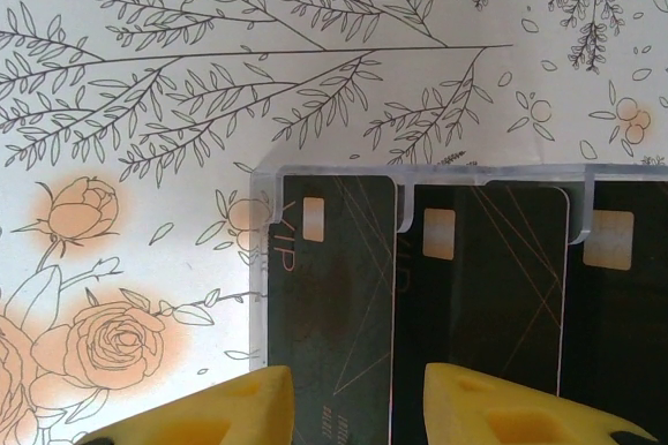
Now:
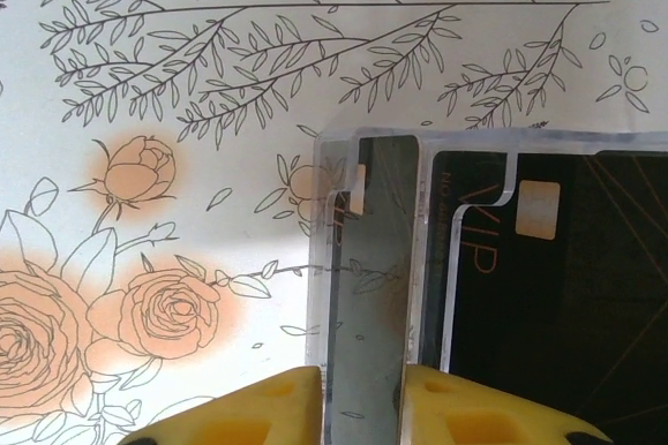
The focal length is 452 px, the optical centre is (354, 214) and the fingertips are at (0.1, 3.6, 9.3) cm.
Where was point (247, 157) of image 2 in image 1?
[187, 193]
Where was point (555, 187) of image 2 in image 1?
[451, 214]
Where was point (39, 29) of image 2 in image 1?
out of view
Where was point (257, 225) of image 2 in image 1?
[199, 256]
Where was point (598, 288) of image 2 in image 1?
[487, 300]
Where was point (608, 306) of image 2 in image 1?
[496, 315]
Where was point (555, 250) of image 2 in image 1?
[454, 269]
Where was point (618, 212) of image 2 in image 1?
[500, 234]
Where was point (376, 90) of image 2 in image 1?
[306, 128]
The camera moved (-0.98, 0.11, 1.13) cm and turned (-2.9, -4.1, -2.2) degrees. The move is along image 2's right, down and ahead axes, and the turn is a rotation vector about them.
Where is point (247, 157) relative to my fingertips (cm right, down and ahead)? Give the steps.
In image 1: (187, 193)
Lens distortion: small
Without the rotation = (187, 193) rotated by (2.9, 4.1, 2.2) degrees = (224, 165)
Disparity in x = 224 - 247 = -23 px
Pixels from centre = 224 - 354 = -130 px
Depth = (focal length * move right - pixels from centre * move ahead) / disparity = (452 * (-0.98) - (-130) * 1.13) / (-23) = (-442.96 - (-146.9)) / (-23) = -296.06 / (-23) = 12.9 cm
Right of the camera = (x - centre x) * depth / focal length = (247 - 354) * 12.9 / 452 = -3.1 cm
Down from the camera = (y - centre y) * depth / focal length = (157 - 214) * 12.9 / 452 = -1.6 cm
From the fingertips = (right, down, depth) - fingertips = (-3.1, -1.6, 12.9) - (0.1, 3.6, 9.3) = (-3.2, -5.2, 3.6) cm
Between the fingers? no
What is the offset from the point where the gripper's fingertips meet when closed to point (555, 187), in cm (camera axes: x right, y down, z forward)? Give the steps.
In image 1: (451, 214)
Lens distortion: small
Without the rotation = (451, 214) rotated by (2.9, 4.1, 2.2) degrees = (486, 195)
Disparity in x = 486 - 555 = -69 px
Pixels from centre = 486 - 354 = 132 px
Depth = (focal length * move right - pixels from centre * move ahead) / disparity = (452 * (-0.98) - 132 * 1.13) / (-69) = (-442.96 - 149.16) / (-69) = -592.12 / (-69) = 8.6 cm
Right of the camera = (x - centre x) * depth / focal length = (555 - 354) * 8.6 / 452 = 3.8 cm
Down from the camera = (y - centre y) * depth / focal length = (187 - 214) * 8.6 / 452 = -0.5 cm
From the fingertips = (right, down, depth) - fingertips = (3.8, -0.5, 8.6) - (0.1, 3.6, 9.3) = (3.7, -4.1, -0.7) cm
Between the fingers? no
